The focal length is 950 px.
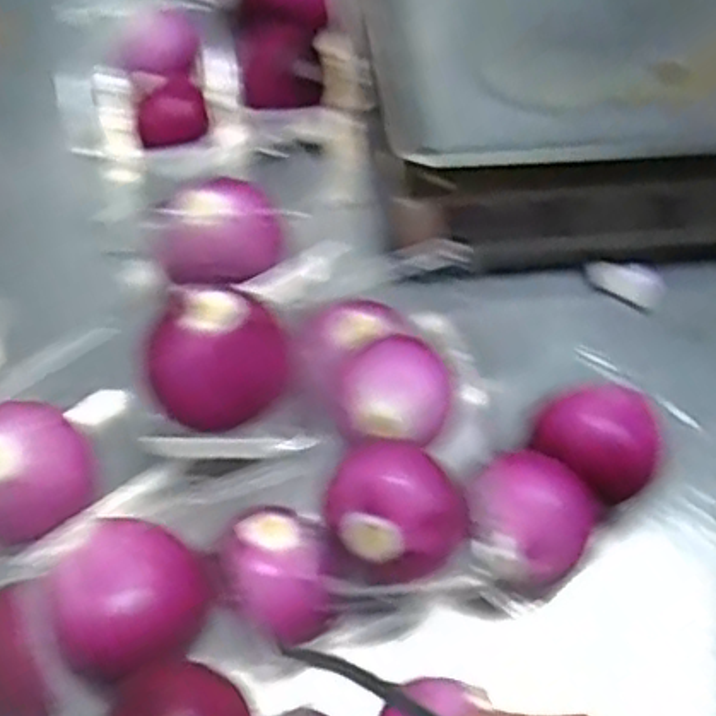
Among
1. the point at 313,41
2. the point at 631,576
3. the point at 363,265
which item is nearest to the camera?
the point at 631,576

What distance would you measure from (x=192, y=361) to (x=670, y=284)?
39.3 centimetres

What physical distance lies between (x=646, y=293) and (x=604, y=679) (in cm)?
30.3

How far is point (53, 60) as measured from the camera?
0.79 metres

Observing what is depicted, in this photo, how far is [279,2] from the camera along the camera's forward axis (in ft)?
2.64

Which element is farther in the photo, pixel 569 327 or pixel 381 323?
pixel 569 327

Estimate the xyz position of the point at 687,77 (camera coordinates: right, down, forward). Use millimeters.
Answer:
(246, -208, 741)

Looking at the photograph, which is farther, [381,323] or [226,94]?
[226,94]

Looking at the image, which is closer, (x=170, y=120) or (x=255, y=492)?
(x=255, y=492)

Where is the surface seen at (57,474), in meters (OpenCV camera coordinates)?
(-0.189, 0.074, 0.588)

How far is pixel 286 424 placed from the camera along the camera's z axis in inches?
23.29

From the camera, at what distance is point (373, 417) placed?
563mm

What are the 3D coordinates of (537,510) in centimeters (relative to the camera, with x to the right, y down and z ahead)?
(10.6, 9.1, 56.0)

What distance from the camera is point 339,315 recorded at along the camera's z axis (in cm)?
66.2

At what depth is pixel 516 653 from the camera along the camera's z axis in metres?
0.63

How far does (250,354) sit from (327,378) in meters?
0.05

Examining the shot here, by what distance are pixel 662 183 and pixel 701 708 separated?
0.38 metres

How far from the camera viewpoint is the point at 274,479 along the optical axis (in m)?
0.58

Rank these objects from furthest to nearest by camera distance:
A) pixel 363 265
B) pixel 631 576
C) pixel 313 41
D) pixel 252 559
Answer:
pixel 313 41 > pixel 363 265 > pixel 631 576 > pixel 252 559

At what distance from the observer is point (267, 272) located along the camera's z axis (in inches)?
28.24

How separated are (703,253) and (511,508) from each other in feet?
1.02

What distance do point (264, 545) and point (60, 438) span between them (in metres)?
0.15

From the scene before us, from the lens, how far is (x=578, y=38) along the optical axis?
762 millimetres
